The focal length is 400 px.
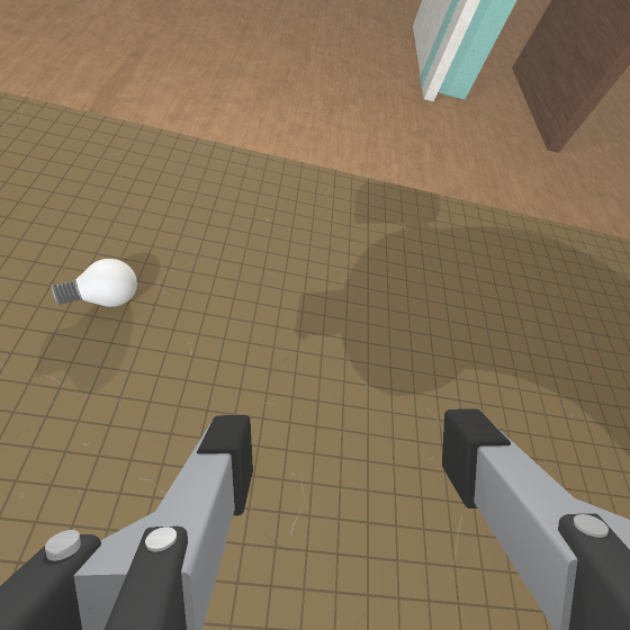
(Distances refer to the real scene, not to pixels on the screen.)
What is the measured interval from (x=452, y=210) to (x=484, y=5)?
6.563 feet

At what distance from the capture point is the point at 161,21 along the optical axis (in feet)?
6.180

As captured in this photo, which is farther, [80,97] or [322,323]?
[80,97]

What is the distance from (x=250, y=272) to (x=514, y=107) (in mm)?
2486

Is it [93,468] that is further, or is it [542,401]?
[542,401]

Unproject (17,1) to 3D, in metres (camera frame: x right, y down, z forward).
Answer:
(-1.275, -1.342, 1.718)

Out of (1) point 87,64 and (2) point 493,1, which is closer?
(1) point 87,64

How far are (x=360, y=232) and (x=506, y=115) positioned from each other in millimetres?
2275

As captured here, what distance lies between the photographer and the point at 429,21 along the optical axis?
2166 millimetres

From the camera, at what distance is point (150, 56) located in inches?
67.00

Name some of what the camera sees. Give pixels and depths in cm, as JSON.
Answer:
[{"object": "bulb", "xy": [99, 285], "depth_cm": 21.2}]

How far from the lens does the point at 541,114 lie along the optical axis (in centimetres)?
208.9

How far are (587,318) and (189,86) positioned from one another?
5.862 feet

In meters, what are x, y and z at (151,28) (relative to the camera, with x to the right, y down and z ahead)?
(-0.747, -1.307, 1.830)

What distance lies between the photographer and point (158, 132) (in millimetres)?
326

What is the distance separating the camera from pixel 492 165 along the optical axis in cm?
180.4

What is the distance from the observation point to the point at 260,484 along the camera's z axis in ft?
0.646

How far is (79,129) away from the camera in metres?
0.308
